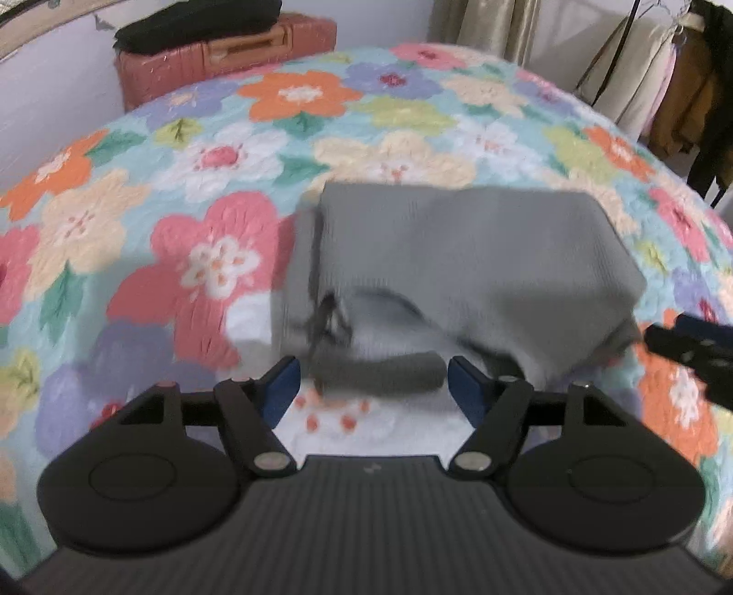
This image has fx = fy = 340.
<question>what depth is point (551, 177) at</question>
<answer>37.4 centimeters</answer>
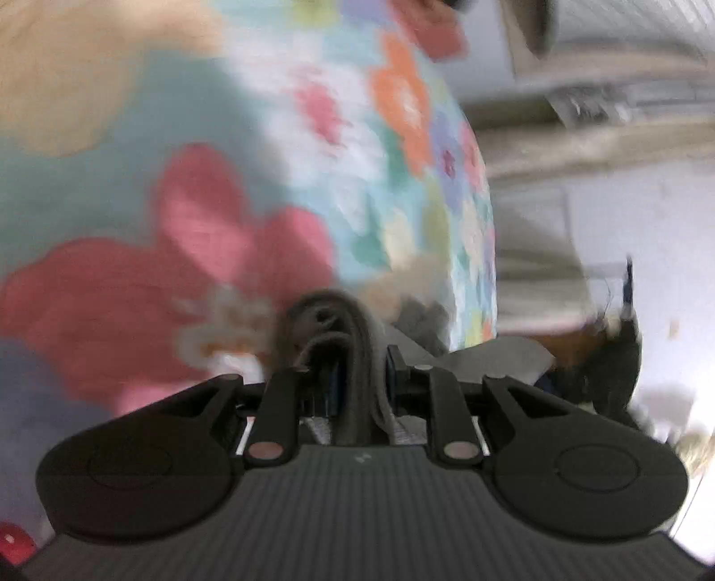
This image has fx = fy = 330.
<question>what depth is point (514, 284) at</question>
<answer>112.6 centimeters</answer>
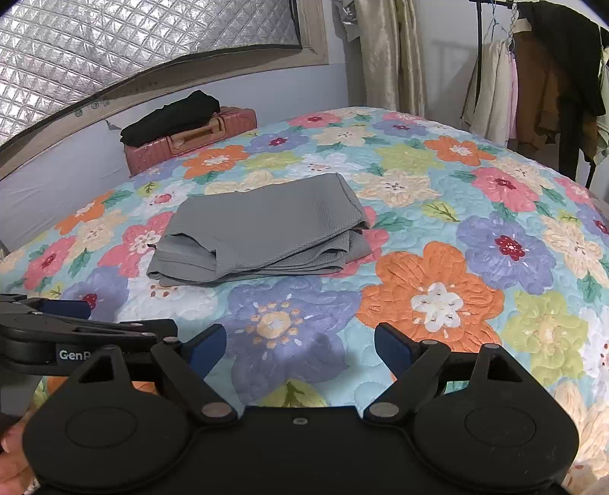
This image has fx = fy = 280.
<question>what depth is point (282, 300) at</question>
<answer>28.3 centimeters</answer>
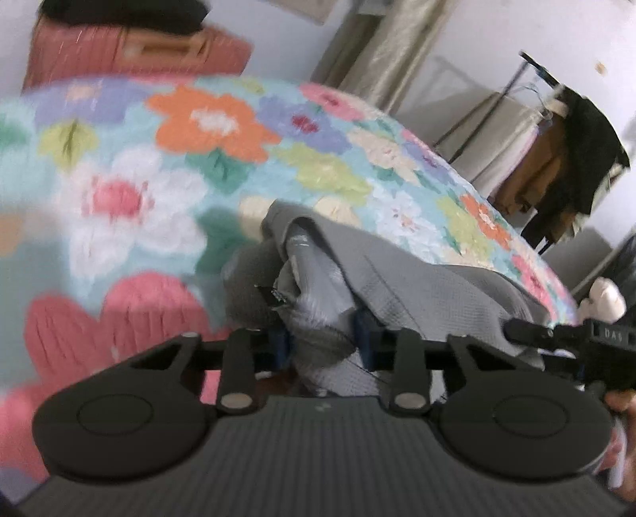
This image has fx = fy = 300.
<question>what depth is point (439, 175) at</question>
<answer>60.6 centimeters</answer>
